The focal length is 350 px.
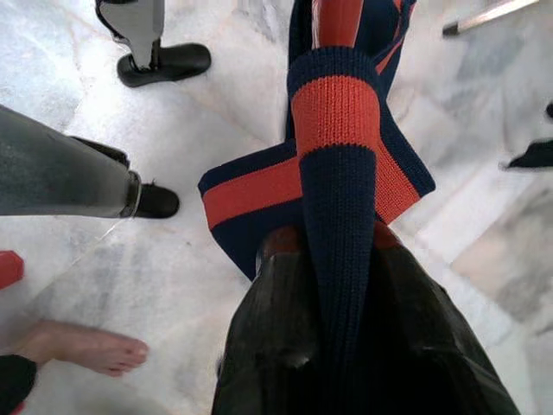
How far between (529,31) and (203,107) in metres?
0.781

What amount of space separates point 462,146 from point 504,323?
17.16 inches

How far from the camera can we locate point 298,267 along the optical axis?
0.065 meters

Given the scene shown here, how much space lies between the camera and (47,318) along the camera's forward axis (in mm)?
686

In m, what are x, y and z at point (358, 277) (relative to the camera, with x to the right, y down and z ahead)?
(0.014, 0.014, 0.063)

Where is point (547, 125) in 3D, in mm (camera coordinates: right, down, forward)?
(642, -184, 824)

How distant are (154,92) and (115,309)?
1.475ft

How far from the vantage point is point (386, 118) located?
0.101 metres

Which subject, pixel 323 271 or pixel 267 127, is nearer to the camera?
pixel 323 271

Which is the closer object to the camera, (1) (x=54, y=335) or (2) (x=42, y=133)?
(2) (x=42, y=133)

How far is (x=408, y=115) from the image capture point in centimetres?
78.3

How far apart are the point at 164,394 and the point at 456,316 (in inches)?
32.16

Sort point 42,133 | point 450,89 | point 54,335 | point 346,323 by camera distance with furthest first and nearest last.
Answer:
point 450,89
point 54,335
point 42,133
point 346,323

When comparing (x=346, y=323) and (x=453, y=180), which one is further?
(x=453, y=180)

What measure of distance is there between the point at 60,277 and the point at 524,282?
3.410ft

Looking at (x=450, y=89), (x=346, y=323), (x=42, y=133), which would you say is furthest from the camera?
(x=450, y=89)

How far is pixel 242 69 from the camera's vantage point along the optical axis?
2.369 feet

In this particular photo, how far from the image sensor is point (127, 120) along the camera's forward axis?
685mm

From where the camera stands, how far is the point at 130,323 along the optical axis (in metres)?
0.706

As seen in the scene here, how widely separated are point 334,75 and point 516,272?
3.146 feet

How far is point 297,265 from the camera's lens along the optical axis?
66 mm

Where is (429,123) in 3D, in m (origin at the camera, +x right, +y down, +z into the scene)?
(0.343, -0.182, 0.788)

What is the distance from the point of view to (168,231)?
704mm
